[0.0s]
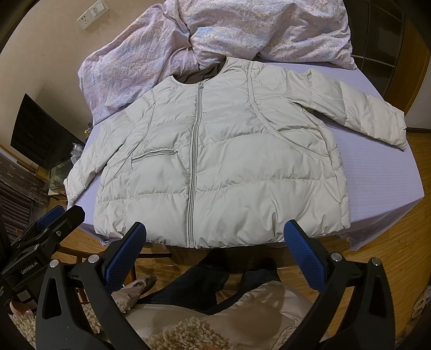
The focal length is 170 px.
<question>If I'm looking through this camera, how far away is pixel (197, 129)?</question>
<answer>368mm</answer>
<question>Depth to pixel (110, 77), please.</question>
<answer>491mm</answer>
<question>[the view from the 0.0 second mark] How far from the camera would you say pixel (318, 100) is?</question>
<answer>311mm</answer>
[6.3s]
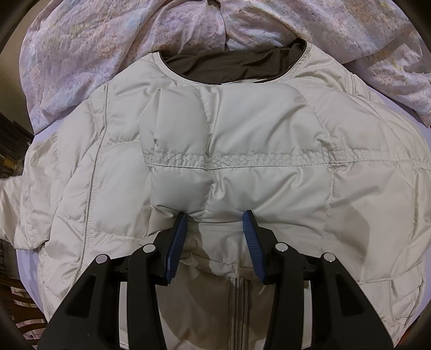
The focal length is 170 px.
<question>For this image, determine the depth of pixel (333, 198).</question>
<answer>97mm</answer>
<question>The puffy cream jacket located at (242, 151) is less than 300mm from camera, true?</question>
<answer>yes</answer>
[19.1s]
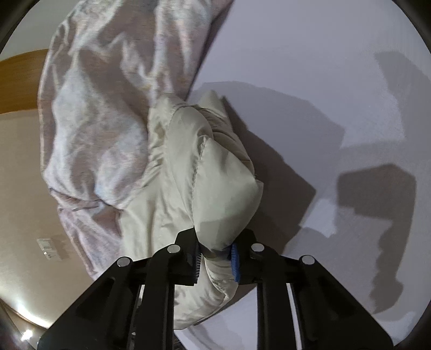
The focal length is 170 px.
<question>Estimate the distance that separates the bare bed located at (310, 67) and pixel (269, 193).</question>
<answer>138mm</answer>
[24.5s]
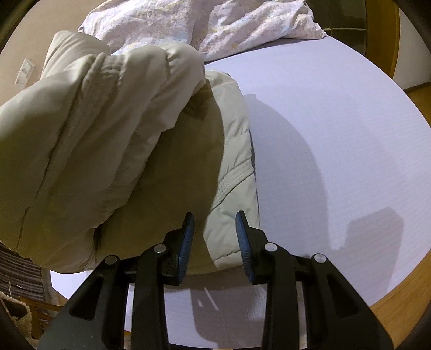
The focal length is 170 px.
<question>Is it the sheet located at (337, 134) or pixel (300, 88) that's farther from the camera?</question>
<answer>pixel (300, 88)</answer>
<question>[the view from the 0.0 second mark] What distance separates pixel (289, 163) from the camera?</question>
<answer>270mm</answer>
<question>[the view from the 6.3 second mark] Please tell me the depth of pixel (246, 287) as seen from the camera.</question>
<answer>99mm</answer>
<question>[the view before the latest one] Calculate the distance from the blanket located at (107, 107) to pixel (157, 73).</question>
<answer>101mm</answer>
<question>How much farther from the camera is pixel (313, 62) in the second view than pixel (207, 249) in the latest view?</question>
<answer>28mm</answer>
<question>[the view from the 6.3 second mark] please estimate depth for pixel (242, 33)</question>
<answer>164mm</answer>
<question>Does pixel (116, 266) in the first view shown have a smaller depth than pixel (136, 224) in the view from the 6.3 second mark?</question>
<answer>yes</answer>
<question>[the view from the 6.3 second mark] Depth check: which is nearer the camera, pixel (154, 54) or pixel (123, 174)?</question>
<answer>pixel (123, 174)</answer>
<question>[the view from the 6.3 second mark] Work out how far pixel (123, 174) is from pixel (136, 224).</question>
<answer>46mm</answer>
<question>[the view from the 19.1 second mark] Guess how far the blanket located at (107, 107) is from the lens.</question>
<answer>223mm</answer>
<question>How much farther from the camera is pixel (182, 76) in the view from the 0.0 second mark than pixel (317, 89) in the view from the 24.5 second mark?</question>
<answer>318mm</answer>
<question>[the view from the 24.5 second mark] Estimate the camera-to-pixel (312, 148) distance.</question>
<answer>169mm</answer>
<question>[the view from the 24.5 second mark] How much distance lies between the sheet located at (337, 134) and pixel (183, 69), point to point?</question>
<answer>186mm</answer>
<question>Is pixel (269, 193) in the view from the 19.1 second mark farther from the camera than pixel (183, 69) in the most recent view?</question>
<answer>yes</answer>
